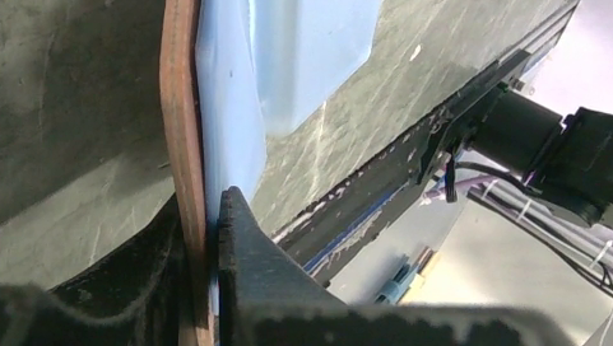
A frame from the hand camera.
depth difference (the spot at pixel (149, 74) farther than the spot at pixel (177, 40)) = 3.2 cm
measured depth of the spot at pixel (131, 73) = 13.5 cm
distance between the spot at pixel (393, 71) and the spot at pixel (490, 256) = 82.8 cm
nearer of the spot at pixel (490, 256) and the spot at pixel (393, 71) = the spot at pixel (393, 71)
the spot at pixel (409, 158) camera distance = 43.3 cm
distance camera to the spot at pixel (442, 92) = 41.3 cm
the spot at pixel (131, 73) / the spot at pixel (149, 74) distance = 0.7 cm
